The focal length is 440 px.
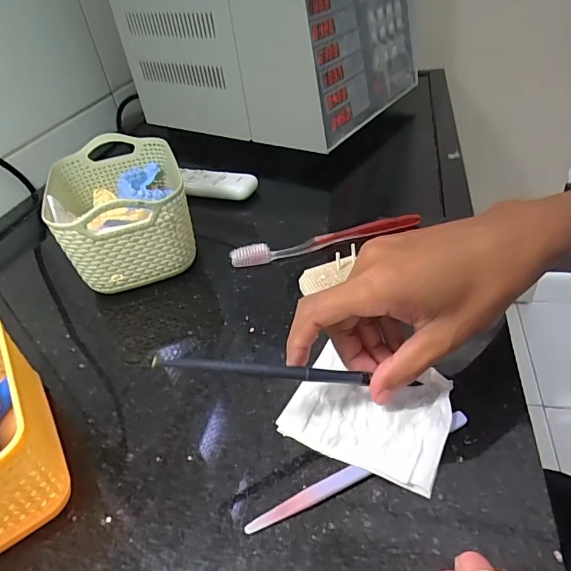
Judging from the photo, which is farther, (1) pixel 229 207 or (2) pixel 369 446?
(1) pixel 229 207

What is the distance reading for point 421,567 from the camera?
0.21 m

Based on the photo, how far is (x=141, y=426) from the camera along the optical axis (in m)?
0.30

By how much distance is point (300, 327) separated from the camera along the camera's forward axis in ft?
0.81

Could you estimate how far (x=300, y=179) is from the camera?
70.5 centimetres

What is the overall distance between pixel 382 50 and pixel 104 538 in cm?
69.7

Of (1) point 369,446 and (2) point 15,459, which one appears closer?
(2) point 15,459

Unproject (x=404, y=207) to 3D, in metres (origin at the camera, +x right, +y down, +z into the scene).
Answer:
(0.275, -0.180, 0.998)

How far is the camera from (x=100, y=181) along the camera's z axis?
0.49 meters

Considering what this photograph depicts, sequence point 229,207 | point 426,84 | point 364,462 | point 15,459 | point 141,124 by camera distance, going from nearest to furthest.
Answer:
point 15,459
point 364,462
point 229,207
point 141,124
point 426,84

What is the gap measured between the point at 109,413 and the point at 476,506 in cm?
23.4

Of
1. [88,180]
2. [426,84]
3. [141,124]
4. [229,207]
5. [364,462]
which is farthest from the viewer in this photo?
[426,84]

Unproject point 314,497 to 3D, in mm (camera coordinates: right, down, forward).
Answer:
(16, 115, 243)

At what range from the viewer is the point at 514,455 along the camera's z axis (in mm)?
247

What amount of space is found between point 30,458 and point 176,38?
0.57 metres

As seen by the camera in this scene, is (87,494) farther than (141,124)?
No

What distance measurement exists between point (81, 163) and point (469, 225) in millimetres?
408

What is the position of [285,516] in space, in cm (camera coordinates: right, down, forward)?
(0.0, 12.3, 23.9)

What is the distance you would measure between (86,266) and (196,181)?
0.24 meters

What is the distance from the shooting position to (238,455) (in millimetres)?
272

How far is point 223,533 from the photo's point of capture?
0.782 feet

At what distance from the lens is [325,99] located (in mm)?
565

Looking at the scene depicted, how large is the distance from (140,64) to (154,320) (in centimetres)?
48.5
